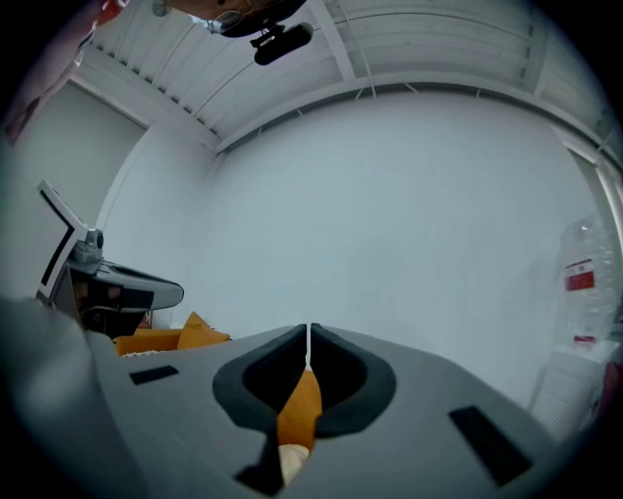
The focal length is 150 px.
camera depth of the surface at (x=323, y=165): 877 mm
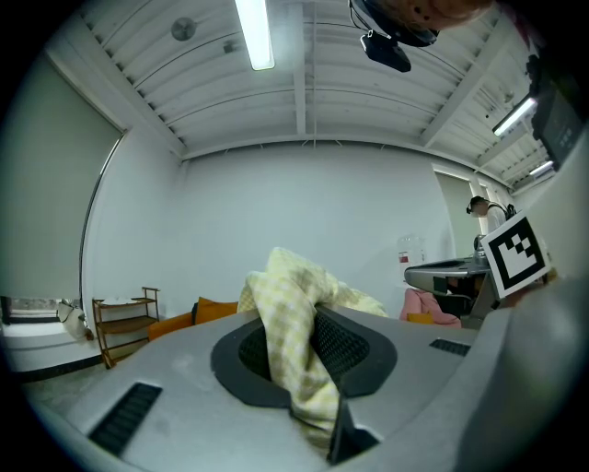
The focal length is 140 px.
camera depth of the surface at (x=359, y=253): 1384 mm
